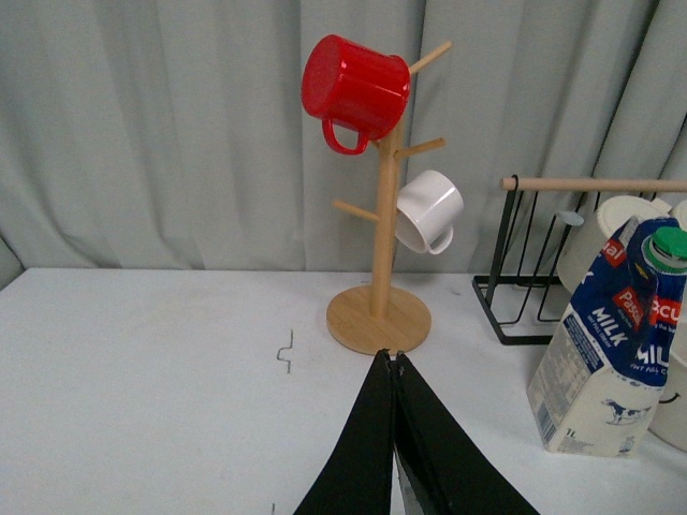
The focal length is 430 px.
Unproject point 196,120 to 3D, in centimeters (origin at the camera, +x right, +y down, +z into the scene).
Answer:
(-16.0, -15.7, 46.6)

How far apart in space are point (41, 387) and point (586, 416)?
50.3cm

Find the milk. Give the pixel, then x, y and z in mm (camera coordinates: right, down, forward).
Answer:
[613, 344], at (203, 61, 319)

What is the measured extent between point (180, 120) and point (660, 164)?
56.3 centimetres

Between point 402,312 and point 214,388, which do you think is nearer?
point 214,388

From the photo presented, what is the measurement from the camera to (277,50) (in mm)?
435

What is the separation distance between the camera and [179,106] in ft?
1.50

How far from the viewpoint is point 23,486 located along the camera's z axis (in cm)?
34.0

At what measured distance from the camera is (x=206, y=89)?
0.45 m

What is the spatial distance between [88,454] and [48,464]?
0.03m

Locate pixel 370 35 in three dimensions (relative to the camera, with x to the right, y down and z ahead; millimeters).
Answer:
(27, -228, 425)

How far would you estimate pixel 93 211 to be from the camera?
0.54m

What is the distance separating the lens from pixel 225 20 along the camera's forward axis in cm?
41.3

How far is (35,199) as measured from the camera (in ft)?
1.72

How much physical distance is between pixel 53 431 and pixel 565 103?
60.9 centimetres

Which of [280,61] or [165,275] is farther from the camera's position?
[165,275]

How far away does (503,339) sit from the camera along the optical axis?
1.613 feet

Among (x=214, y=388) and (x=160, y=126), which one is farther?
(x=160, y=126)
